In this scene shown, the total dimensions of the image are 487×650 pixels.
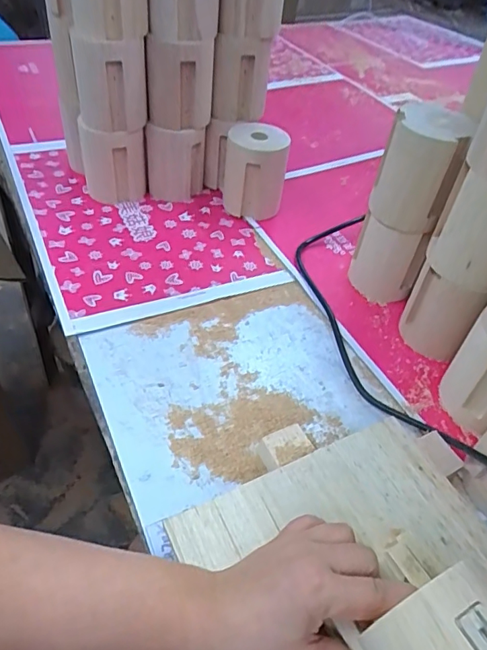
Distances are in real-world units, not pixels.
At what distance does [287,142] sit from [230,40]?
0.14 metres

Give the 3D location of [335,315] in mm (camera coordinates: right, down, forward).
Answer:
(104, -10, 559)

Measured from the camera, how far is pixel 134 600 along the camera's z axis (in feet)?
0.86

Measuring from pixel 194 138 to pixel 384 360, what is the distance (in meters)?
0.38

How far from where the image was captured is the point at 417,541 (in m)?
0.34

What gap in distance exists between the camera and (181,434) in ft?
1.41

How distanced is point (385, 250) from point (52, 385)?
975 mm

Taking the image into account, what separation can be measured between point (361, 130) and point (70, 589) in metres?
0.89

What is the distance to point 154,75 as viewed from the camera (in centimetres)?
61.3

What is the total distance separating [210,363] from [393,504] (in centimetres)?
21.3

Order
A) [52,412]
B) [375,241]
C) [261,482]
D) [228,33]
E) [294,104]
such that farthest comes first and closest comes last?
1. [52,412]
2. [294,104]
3. [228,33]
4. [375,241]
5. [261,482]

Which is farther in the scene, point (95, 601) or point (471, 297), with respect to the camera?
point (471, 297)

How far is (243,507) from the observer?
35.5cm

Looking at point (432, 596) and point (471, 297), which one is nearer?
point (432, 596)

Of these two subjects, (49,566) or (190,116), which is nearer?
(49,566)

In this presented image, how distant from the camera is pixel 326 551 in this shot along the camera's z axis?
0.955 feet

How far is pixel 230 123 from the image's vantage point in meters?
0.66

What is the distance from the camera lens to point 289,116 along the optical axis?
3.093 feet

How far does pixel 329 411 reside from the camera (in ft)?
1.52

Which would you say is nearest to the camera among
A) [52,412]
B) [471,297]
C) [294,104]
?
[471,297]

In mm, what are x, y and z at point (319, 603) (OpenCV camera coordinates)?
(40, 147, 261)

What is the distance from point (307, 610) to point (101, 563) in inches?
4.54

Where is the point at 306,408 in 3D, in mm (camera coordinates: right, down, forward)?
(59, 78, 462)
